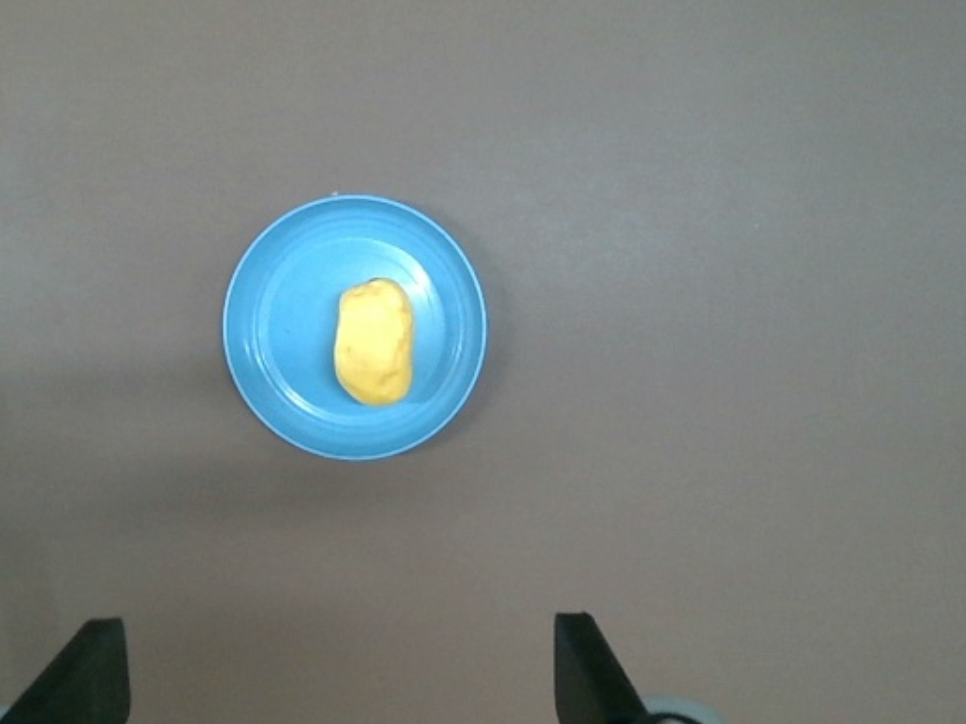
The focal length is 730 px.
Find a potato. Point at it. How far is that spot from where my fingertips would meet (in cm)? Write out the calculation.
Where the fingertips would meet: at (341, 627), depth ≈ 16.4 cm
Potato: at (374, 342), depth ≈ 50.7 cm
Ahead = object depth − fingertip depth = 50.7 − 16.4 = 34.3 cm
Right of the fingertips ≈ 0.1 cm
Down from the fingertips ≈ -7.4 cm
Straight-line distance = √(ahead² + right² + down²) = √(34.3² + 0.1² + (-7.4)²) = 35.1 cm
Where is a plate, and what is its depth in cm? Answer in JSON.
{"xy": [278, 353], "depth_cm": 56.3}
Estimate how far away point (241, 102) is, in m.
0.55
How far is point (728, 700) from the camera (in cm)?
56.4
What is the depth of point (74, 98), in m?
0.56
